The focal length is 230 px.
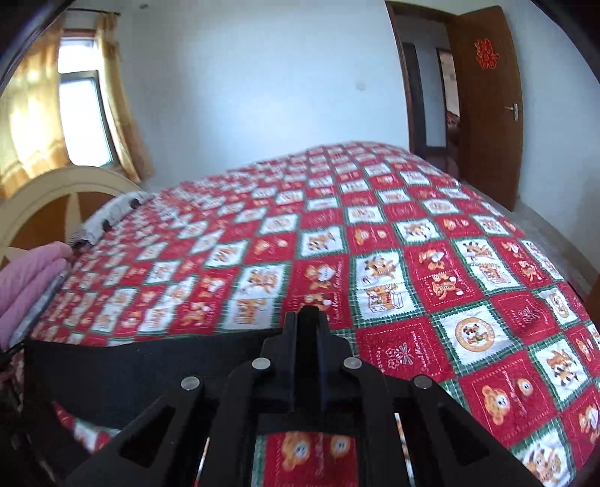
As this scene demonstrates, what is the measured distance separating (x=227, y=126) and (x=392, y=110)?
1566mm

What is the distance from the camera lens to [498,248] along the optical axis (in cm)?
31.8

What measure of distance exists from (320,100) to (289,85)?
309 mm

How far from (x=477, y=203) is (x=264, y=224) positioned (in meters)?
0.571

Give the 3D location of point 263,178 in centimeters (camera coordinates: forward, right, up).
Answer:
(91.5, -16.5, 33.1)

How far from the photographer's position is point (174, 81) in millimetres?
1449

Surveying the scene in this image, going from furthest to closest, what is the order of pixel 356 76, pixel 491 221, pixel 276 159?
pixel 356 76, pixel 276 159, pixel 491 221

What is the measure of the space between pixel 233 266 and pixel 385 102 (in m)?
2.168

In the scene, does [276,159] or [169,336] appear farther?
[276,159]

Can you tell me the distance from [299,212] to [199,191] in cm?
69.3

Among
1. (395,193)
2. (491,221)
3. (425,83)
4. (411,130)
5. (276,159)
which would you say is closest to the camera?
(491,221)

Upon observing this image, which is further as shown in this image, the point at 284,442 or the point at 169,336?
the point at 169,336

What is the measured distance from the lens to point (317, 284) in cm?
35.4

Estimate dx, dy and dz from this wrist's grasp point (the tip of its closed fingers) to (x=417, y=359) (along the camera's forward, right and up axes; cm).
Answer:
(8.5, 12.5, -7.5)

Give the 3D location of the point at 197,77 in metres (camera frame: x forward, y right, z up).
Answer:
(1.472, -0.971, 1.668)

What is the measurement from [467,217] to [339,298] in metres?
0.363

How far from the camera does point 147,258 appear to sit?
1.801ft

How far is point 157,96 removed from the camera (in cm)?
149.8

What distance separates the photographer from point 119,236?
800mm

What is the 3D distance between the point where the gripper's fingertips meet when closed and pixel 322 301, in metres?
0.198

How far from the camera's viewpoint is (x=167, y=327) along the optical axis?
0.331 metres

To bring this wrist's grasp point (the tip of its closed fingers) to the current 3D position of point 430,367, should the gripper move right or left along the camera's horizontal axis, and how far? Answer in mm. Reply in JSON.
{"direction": "right", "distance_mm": 136}

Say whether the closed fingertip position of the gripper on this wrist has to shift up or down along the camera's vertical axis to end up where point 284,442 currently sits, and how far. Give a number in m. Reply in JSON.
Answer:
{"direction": "down", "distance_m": 0.139}

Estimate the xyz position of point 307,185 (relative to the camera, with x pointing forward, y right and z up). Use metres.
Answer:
(0.728, 0.016, 0.235)

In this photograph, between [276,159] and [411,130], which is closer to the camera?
[276,159]

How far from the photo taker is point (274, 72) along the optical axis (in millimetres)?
1540

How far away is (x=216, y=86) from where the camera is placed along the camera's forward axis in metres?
1.560
